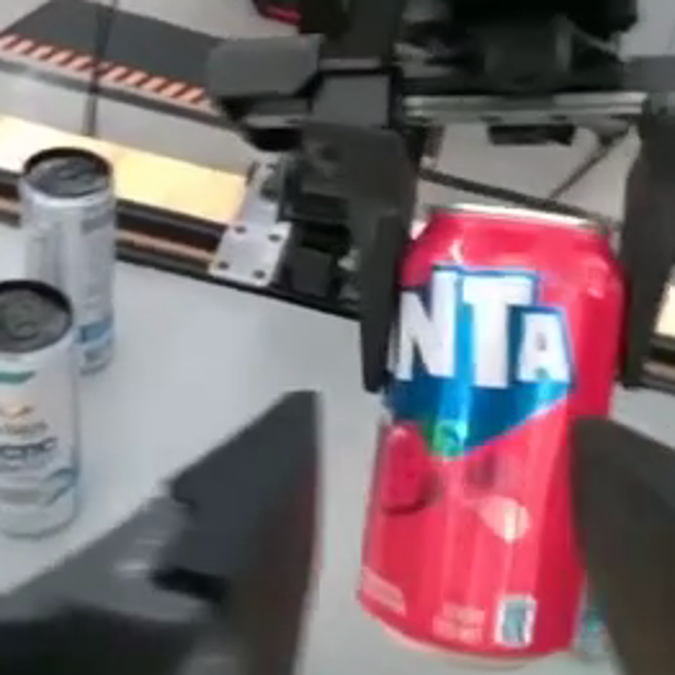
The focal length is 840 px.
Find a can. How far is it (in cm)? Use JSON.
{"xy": [490, 434], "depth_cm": 21.4}
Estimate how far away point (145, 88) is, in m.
2.742
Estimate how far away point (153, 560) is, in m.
0.065
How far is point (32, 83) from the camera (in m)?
2.644
